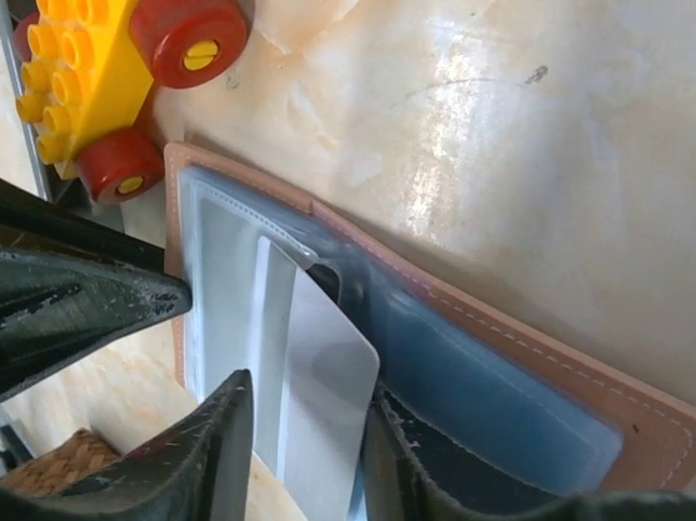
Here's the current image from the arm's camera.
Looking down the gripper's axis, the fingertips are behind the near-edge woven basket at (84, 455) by 7 cm.
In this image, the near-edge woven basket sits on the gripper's left.
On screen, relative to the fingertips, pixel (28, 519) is lower.
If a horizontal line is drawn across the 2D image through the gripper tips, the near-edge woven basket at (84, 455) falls below it.
